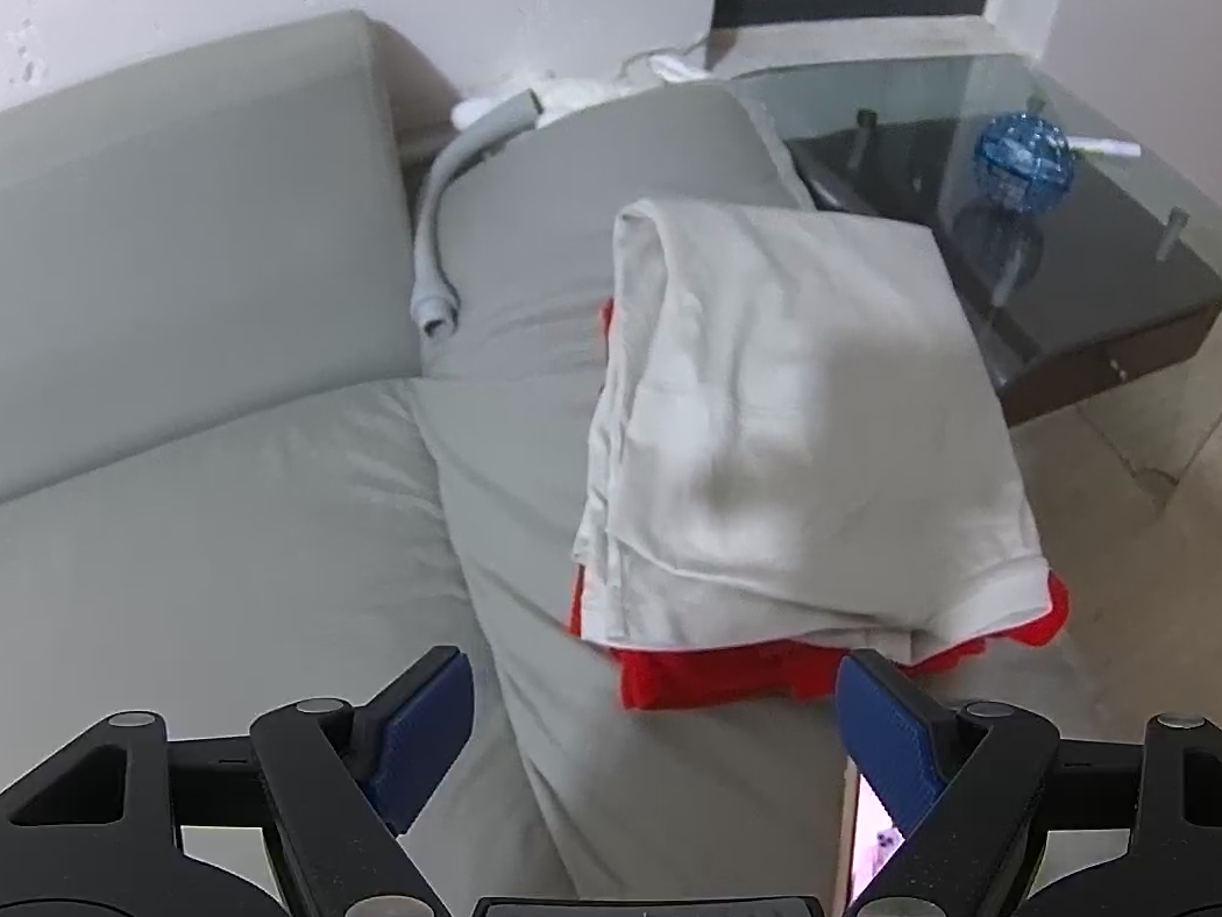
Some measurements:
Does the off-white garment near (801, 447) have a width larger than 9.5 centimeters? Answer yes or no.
yes
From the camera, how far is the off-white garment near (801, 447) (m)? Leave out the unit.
0.440
